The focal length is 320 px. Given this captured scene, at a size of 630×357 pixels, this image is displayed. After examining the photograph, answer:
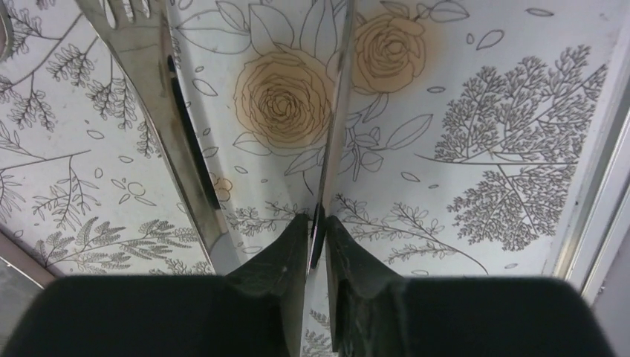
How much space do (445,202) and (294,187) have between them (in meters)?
0.067

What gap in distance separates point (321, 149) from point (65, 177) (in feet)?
0.400

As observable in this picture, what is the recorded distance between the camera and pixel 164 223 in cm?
16.1

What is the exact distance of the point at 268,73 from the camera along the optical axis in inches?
4.59

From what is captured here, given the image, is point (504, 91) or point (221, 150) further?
point (221, 150)

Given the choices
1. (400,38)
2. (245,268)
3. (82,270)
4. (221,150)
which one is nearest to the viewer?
(245,268)

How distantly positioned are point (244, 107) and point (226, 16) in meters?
0.032

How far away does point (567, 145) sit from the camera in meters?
0.123

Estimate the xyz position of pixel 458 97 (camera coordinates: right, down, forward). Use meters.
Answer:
(0.051, -0.031, 0.116)

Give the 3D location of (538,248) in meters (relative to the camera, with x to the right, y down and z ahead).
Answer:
(0.105, 0.031, 0.151)

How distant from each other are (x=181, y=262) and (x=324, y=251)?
0.080 meters

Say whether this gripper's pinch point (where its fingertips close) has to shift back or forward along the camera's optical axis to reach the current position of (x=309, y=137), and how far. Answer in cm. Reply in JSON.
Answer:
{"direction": "back", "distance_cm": 2.0}

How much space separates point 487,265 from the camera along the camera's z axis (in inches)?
6.29

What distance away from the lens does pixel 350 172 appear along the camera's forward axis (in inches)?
5.38

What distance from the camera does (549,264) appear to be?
0.516 feet

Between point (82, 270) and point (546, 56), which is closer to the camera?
point (546, 56)

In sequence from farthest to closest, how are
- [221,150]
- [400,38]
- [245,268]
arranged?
1. [221,150]
2. [400,38]
3. [245,268]

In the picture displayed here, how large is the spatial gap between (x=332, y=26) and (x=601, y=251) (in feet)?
0.531

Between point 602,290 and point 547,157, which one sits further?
point 602,290

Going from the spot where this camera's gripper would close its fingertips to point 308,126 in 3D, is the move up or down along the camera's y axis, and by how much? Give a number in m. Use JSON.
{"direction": "up", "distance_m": 0.040}

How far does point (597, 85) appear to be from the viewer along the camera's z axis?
0.362 ft

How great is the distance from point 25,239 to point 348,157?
7.21 inches

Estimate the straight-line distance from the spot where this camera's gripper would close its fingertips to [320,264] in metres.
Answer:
0.031

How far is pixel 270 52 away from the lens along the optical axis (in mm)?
113

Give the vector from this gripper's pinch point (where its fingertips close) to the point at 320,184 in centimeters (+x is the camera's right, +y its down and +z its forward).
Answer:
(0.2, -1.7, -0.8)

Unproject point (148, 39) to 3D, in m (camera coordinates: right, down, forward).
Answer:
(-0.060, -0.051, 0.113)

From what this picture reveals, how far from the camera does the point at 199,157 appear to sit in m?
0.138
